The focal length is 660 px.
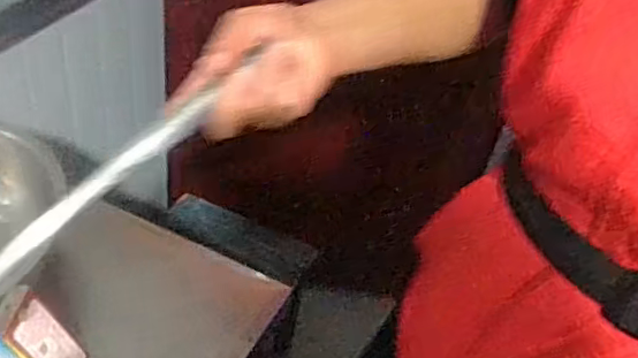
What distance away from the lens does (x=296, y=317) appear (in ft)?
4.297

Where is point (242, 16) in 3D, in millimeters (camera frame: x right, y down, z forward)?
(-60, -117, 488)

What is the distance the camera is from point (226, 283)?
0.816 meters

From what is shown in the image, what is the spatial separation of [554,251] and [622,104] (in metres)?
0.107

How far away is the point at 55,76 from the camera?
120.6cm

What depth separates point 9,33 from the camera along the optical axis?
3.364 feet

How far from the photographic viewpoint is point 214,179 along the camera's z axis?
4.666 feet

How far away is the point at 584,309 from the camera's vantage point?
1.459ft

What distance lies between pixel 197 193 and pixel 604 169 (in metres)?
1.140

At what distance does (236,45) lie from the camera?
0.474 meters

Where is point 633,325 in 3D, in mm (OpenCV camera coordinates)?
(184, 90, 426)

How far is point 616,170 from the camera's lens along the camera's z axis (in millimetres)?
398

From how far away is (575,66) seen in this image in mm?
428

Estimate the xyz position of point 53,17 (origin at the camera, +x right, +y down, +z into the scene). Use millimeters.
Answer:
(-471, -281, 1114)

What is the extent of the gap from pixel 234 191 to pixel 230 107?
934 millimetres
